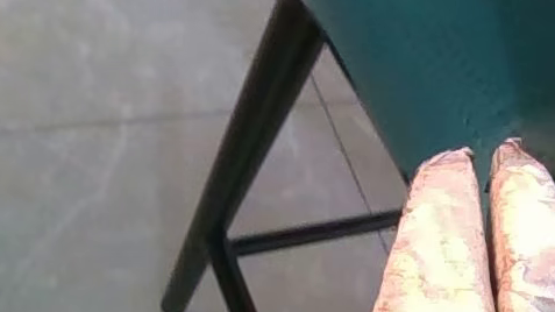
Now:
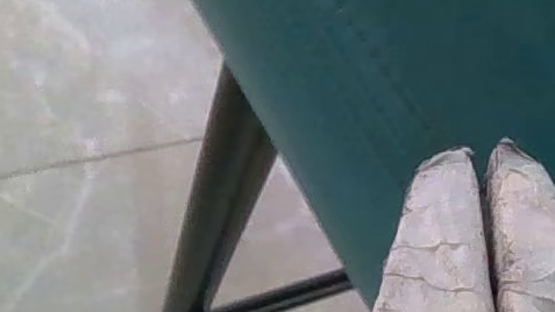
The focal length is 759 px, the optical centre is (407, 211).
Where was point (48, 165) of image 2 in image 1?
[88, 123]
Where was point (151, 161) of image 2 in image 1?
[177, 129]
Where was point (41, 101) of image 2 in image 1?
[84, 69]
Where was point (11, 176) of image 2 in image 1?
[56, 129]
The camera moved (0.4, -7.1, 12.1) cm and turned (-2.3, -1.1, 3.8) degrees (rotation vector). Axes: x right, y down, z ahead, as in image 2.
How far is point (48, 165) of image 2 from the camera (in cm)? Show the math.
Match in image 1: (88, 123)
Lens distortion: small
Corrected for the turn = (88, 123) rotated by (2.3, 1.1, -3.8) degrees = (97, 114)
Parallax in y = 114 - 165 = -51 px
Pixels from centre = 114 - 211 = -97 px
Depth = (focal length · move down - pixels from centre · move ahead) / parallax = (759 · (-7.1) - (-97) · 12.1) / (-51) = (-5388.9 - (-1173.7)) / (-51) = -4215.2 / (-51) = 82.7 cm
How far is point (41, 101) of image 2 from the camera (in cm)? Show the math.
Match in image 1: (84, 69)
Lens distortion: small
Corrected for the turn = (84, 69) rotated by (2.3, 1.1, -3.8) degrees = (89, 60)
Parallax in x = 89 - 41 = 48 px
Pixels from centre = 89 - 407 = -318 px
Depth = (focal length · move right - pixels from centre · move ahead) / parallax = (759 · 0.4 - (-318) · 12.1) / 48 = (303.6 - (-3847.8)) / 48 = 4151.4 / 48 = 86.5 cm
